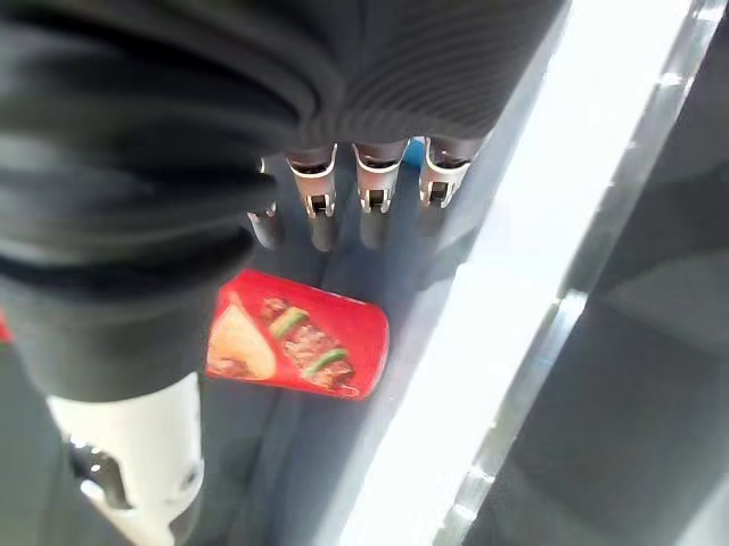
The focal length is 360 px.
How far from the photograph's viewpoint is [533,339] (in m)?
0.145

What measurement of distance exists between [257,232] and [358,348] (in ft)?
0.279

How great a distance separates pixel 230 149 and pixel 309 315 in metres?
0.144

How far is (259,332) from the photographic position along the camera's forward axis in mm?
187

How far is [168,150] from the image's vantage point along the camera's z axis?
4.7cm

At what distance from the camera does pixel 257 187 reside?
6.2cm

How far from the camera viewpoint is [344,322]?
20.0 cm

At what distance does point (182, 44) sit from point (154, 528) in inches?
3.55

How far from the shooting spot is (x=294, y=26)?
49mm

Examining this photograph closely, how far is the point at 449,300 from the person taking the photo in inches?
6.71

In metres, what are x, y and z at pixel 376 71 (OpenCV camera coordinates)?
(0.005, -0.039, 0.063)

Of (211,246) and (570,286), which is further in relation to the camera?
(570,286)

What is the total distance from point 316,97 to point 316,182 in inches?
2.99

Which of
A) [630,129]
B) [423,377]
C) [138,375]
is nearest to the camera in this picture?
[138,375]

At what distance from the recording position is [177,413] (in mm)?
69

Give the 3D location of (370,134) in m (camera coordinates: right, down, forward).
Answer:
(0.006, -0.038, 0.085)

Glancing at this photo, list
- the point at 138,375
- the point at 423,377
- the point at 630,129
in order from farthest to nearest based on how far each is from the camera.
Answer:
the point at 423,377
the point at 630,129
the point at 138,375

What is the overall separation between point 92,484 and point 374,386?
0.511 ft

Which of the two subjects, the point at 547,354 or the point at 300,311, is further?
the point at 300,311

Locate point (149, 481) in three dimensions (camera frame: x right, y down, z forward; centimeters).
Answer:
(-3.9, 3.8, 7.2)

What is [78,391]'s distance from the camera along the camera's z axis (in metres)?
0.057

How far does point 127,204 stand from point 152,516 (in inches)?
2.65

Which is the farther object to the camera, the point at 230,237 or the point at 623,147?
the point at 623,147
